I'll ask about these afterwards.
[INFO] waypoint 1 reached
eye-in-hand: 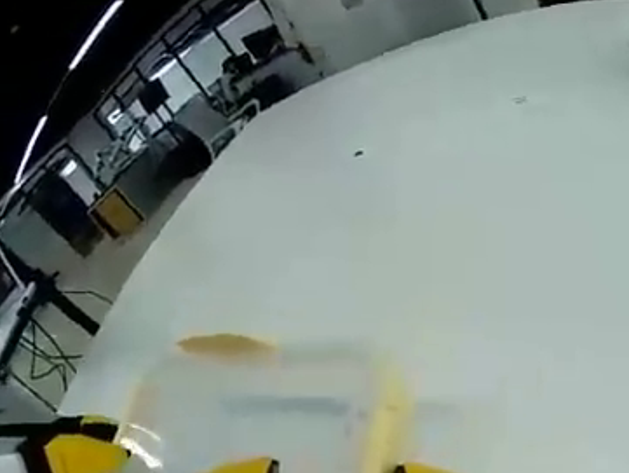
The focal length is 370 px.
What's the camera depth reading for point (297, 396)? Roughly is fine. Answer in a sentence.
Looking through the camera, point (297, 396) is about 8 inches away.
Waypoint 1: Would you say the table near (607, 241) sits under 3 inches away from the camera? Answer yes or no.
No
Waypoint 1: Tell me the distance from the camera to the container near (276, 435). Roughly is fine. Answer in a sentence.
Judging by eye, the container near (276, 435) is 7 inches from the camera.
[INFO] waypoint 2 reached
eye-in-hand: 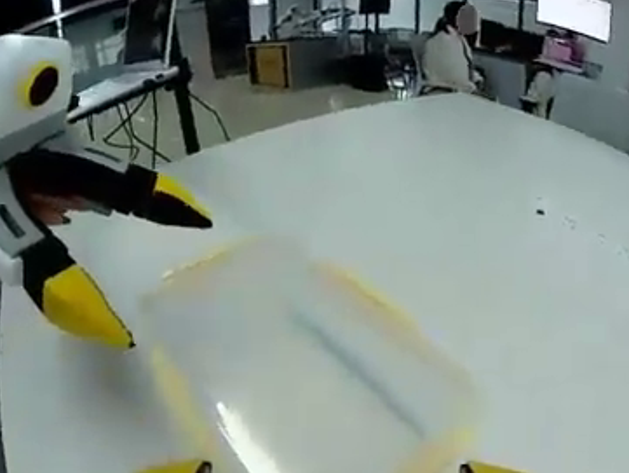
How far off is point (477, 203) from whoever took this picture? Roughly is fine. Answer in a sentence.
Seen from the camera, point (477, 203) lies at a depth of 16 inches.
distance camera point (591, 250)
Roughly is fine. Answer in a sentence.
The distance between the lens and point (591, 250) is 13 inches.
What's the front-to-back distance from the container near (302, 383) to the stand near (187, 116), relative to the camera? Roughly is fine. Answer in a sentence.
In this image, the stand near (187, 116) is behind the container near (302, 383) by roughly 24 inches.
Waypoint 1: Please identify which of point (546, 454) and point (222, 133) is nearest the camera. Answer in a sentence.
Of the two, point (546, 454) and point (222, 133), the one nearest the camera is point (546, 454).
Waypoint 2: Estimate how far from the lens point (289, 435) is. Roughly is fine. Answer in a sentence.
Point (289, 435) has a depth from the camera of 8 inches.
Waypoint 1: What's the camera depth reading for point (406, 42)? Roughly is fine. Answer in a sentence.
Point (406, 42) is at a depth of 34 inches.
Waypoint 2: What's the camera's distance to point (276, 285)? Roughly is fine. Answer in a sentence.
The z-distance from the camera to point (276, 285) is 12 inches.
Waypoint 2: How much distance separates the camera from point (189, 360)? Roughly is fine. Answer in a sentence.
Point (189, 360) has a depth from the camera of 10 inches.
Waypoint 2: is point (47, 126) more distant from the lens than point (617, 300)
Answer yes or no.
No
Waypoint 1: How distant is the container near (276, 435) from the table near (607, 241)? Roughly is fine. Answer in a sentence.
The distance from the table near (607, 241) to the container near (276, 435) is 9 inches.
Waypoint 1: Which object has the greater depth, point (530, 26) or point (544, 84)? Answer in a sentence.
Between point (530, 26) and point (544, 84), the object deeper in the scene is point (530, 26).
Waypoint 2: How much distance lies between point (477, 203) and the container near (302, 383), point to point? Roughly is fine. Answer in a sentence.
The container near (302, 383) lies at a distance from point (477, 203) of about 12 inches.
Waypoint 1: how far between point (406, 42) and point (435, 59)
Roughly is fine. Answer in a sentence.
Going straight from point (406, 42) to point (435, 59) covers 12 inches.
